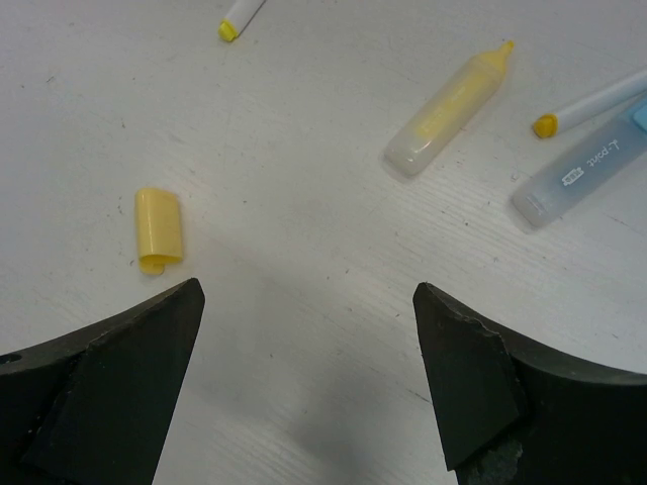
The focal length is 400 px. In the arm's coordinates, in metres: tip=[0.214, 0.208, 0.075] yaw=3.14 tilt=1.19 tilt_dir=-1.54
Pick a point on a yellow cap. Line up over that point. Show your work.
Yellow cap: pixel (544, 126)
Going straight down, the gripper lands at: (321, 314)
Gap right in the image: about 0.124 m
Gap up in the image: about 0.101 m
Image right, in the arm's axes = (cos(yaw), sin(yaw)) = (cos(3.14), sin(3.14)) = (-1.000, 0.002)
Image up, in the arm's axes = (-sin(yaw), cos(yaw)) = (-0.002, -1.000)
Move = gap right * image right + gap up * image up = 0.124 * (-1.000, 0.002) + 0.101 * (-0.002, -1.000) = (-0.124, -0.101) m
Target = tip + move = (0.214, 0.208) + (-0.124, -0.101) = (0.090, 0.107) m
Distance to move = sqrt((-0.124)^2 + (-0.101)^2) = 0.160 m
Already lined up (within 0.02 m)? 0.160 >= 0.02, so no
